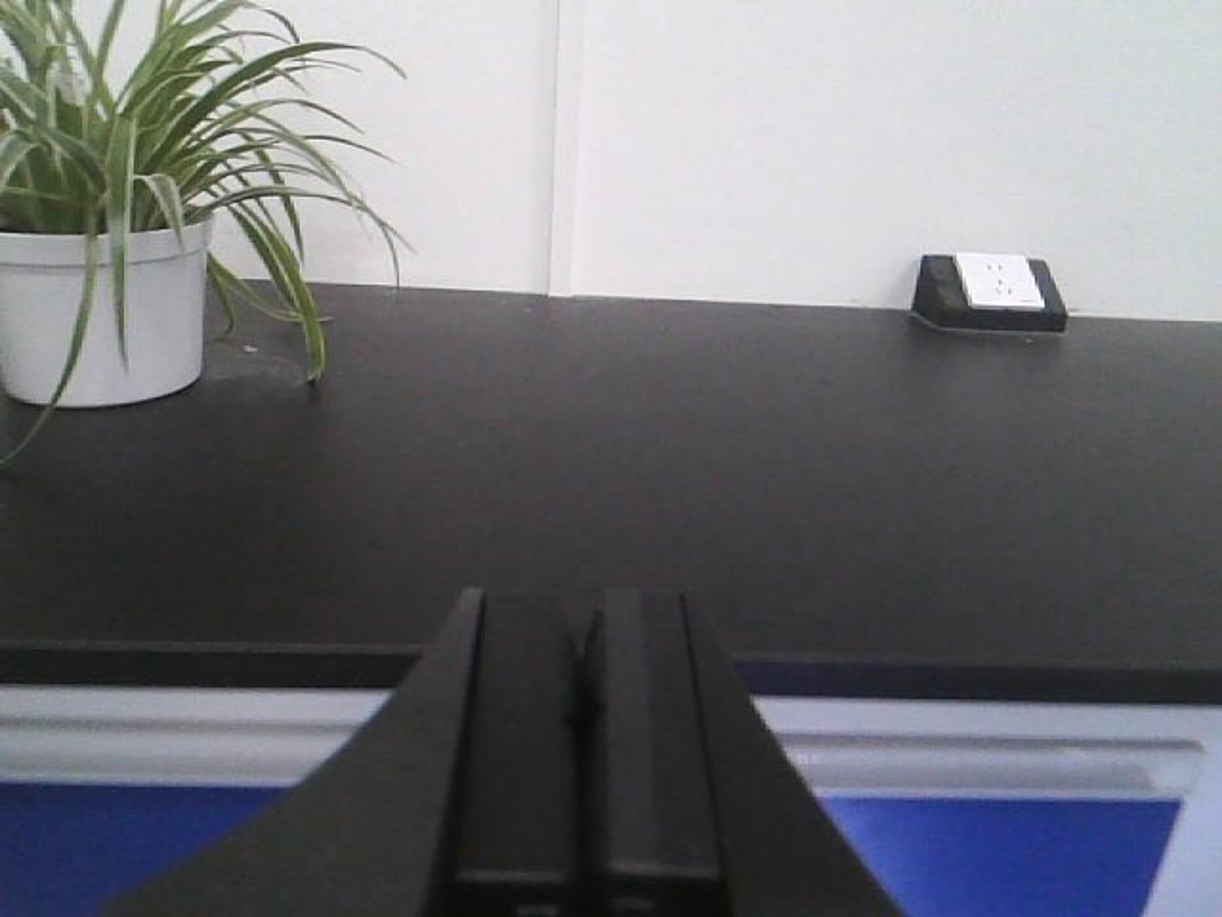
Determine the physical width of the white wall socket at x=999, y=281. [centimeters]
8.6 centimeters or so.
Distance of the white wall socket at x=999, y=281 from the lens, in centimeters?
It's about 109.5 centimeters away.
